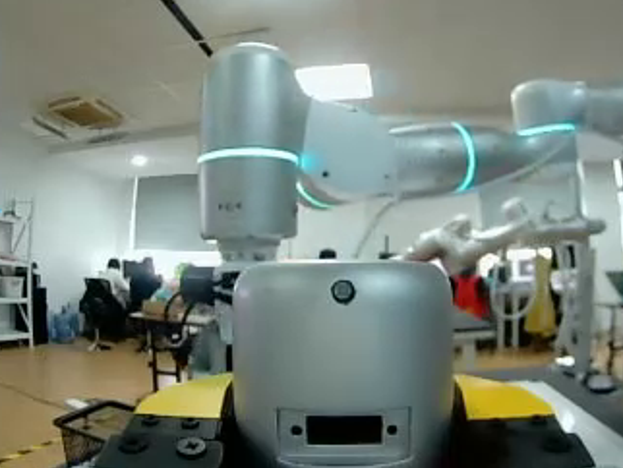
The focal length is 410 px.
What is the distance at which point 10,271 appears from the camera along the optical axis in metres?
3.967

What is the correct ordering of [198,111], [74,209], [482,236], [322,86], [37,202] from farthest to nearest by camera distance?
1. [74,209]
2. [37,202]
3. [198,111]
4. [322,86]
5. [482,236]

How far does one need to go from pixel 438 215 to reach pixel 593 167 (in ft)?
7.328

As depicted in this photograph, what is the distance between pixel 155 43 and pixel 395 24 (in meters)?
1.767

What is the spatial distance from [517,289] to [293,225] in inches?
182.19

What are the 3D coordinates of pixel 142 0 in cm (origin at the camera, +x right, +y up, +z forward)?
(-112.6, 145.4, 215.7)

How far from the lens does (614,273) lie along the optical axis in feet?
6.843

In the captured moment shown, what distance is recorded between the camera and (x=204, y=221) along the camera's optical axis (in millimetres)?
369

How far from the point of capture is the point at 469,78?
3.222 metres

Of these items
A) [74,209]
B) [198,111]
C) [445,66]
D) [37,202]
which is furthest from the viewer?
[74,209]

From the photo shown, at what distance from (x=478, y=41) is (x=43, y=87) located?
3.855 metres

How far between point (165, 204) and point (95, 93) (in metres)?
2.197

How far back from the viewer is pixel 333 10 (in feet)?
7.843

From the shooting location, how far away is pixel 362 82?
11.014 feet

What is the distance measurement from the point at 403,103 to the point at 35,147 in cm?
454.5

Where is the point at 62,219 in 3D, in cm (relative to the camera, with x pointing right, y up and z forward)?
(-336.3, 13.3, 480.3)

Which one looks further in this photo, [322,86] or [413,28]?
[322,86]

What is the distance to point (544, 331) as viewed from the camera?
3.560 meters

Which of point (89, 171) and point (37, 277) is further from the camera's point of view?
point (89, 171)

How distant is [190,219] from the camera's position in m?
5.292

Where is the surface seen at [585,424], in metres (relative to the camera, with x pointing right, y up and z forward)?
(0.351, -0.263, 0.410)

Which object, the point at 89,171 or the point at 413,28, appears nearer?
the point at 413,28

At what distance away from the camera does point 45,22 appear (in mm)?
2167
